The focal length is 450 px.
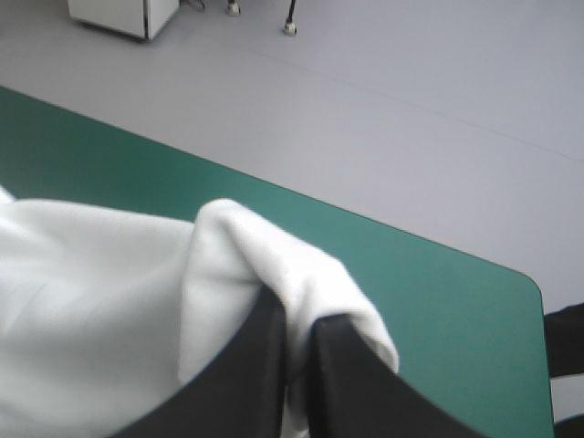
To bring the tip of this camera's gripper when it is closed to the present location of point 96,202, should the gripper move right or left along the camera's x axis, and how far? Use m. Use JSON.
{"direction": "left", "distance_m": 0.277}

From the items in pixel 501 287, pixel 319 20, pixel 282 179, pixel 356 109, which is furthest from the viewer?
pixel 319 20

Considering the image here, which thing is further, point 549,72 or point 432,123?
point 549,72

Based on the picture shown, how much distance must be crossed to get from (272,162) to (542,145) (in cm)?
143.2

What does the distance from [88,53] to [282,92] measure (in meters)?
0.915

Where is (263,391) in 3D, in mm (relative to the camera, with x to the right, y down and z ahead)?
(-4, 31, 72)

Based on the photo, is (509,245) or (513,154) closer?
(509,245)

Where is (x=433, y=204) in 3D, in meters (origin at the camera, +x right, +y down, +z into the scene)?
(0.594, 0.029, 1.882)

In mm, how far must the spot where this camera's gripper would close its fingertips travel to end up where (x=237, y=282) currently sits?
20

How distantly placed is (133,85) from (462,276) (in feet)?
5.742

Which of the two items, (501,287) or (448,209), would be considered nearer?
(501,287)

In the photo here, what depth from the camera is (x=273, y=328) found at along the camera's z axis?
9.3 centimetres

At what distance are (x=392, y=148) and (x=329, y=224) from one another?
4.757 feet

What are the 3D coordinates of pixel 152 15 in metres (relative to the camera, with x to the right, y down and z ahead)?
(-0.663, -0.873, 2.180)

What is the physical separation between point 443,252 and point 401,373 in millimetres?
226

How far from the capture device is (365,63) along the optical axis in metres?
2.511

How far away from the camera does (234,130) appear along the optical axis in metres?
1.941

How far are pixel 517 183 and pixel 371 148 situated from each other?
27.14 inches

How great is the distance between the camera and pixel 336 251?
0.672 meters

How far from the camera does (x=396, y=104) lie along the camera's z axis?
90.91 inches

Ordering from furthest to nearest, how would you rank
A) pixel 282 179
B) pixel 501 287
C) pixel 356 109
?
pixel 356 109 > pixel 282 179 > pixel 501 287

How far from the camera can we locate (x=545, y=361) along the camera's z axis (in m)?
0.621

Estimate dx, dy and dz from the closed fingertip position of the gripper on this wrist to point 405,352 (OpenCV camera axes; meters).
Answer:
(0.147, 0.168, 0.464)

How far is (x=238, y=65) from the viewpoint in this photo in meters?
2.271

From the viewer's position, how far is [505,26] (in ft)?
10.311

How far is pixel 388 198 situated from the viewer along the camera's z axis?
1.853 metres

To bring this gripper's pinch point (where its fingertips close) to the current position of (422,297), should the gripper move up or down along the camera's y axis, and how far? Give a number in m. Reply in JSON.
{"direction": "down", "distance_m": 0.110}
